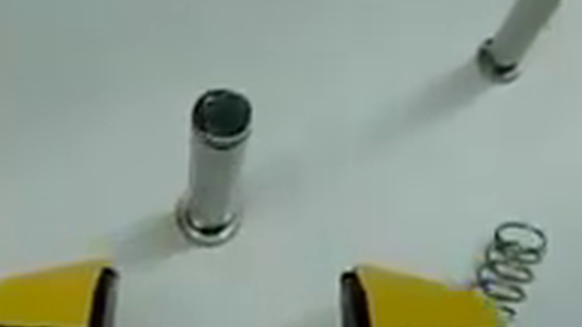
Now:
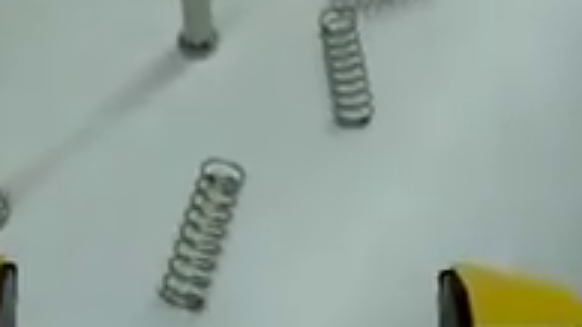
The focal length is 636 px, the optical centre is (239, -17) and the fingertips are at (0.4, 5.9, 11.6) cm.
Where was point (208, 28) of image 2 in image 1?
[521, 52]
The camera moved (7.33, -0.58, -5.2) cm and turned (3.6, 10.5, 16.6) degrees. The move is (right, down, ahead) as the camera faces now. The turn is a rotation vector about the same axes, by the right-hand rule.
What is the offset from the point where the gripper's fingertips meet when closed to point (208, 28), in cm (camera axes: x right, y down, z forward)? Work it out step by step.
In image 1: (521, 52)
Lens distortion: too large to triangulate
Depth ~ 25.5 cm
Right of the camera = (x - centre x) * depth / focal length = (208 - 239) * 25.5 / 636 = -1.2 cm
Down from the camera = (y - centre y) * depth / focal length = (28 - (-17)) * 25.5 / 636 = 1.8 cm
Offset = (right, down, depth) - fingertips = (-1.2, 1.8, 25.5) - (0.4, 5.9, 11.6) = (-1.6, -4.1, 13.9) cm
Between the fingers? no
